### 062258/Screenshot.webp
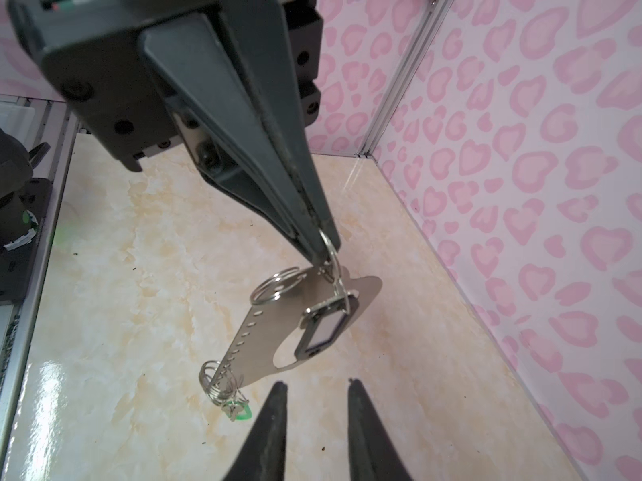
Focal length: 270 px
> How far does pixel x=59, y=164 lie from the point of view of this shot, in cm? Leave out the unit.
45.0
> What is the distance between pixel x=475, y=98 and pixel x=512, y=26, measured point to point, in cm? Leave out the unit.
12.1
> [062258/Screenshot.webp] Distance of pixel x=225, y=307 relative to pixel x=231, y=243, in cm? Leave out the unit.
11.4
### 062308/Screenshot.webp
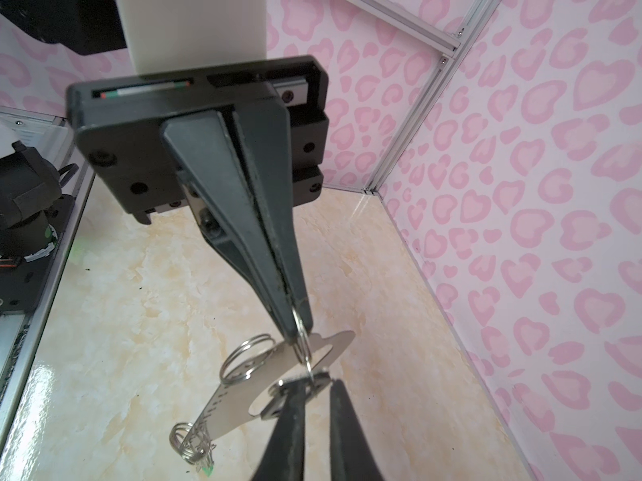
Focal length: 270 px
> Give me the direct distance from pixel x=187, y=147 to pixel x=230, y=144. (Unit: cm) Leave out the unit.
1.4
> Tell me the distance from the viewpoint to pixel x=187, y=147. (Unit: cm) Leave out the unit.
9.0
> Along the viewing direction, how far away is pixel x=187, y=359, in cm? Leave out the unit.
37.4
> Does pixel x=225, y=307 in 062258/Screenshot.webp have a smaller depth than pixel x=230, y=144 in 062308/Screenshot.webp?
No
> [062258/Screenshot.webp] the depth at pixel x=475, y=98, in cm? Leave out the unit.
58.9
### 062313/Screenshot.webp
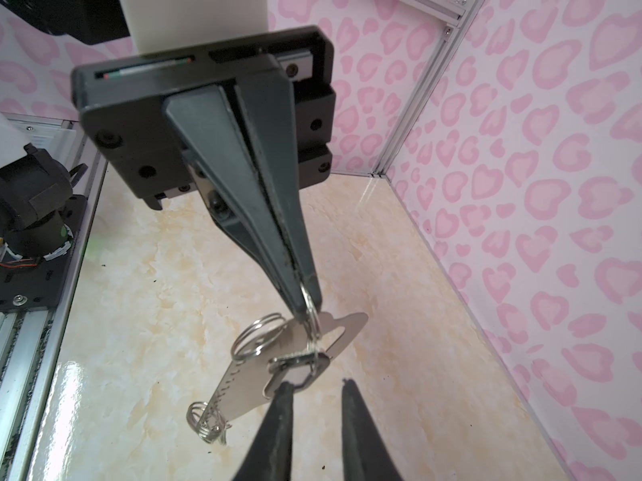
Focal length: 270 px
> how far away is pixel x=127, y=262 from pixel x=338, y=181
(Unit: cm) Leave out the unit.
52.6
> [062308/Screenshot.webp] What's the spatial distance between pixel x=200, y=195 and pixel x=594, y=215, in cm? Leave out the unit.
60.1
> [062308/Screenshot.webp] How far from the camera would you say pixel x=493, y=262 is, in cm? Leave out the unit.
57.9
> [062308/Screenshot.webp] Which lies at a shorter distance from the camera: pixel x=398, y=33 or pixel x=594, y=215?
pixel x=594, y=215
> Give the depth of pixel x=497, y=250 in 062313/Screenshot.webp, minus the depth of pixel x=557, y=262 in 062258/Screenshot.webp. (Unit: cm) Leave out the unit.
10.0
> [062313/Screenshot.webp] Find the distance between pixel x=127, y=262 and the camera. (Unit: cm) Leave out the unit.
42.4
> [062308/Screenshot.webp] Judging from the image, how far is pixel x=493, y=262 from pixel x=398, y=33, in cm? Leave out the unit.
52.2
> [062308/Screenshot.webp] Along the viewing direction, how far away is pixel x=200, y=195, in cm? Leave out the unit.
9.3
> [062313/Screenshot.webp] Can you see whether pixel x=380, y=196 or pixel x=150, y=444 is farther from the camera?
pixel x=380, y=196
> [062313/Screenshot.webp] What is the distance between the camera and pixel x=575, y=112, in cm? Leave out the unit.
46.6
